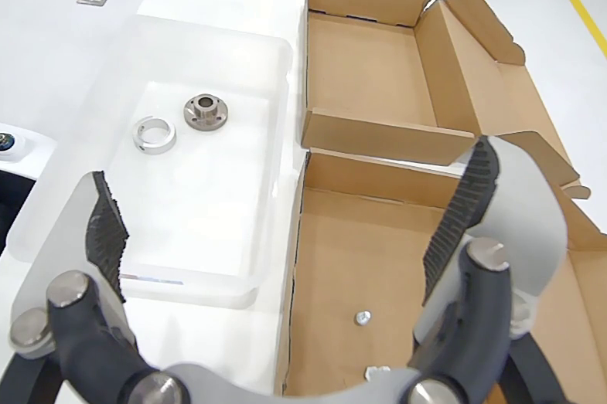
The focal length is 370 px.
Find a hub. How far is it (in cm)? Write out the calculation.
Location: (207, 111)
Endpoints: (183, 113), (227, 113)
Size in the image = 227 - 183 = 44 px
True size ≈ 5.5 cm
Distance from the camera = focal length × true size / size in the image = 370 × 5.5 / 44 = 46.2 cm
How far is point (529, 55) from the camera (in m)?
1.98
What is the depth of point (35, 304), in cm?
8.2
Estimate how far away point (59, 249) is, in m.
0.09
